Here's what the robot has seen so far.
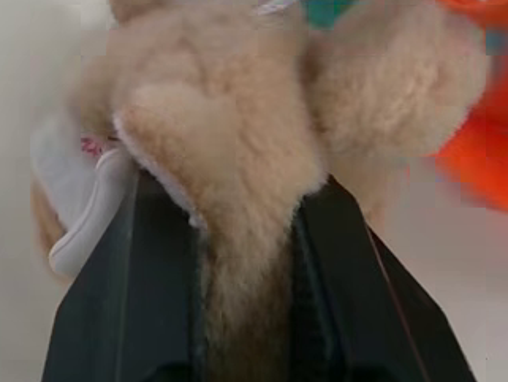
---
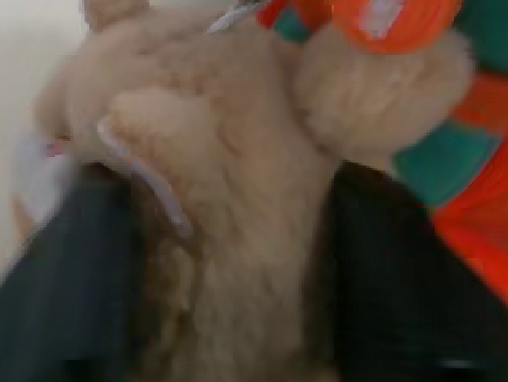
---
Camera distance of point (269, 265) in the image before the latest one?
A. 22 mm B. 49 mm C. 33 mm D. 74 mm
D
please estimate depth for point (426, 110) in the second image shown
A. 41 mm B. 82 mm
B
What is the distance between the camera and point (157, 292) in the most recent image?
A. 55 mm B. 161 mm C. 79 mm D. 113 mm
C
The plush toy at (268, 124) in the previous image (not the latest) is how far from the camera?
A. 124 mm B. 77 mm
B
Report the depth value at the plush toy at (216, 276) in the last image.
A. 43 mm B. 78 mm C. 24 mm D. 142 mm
B
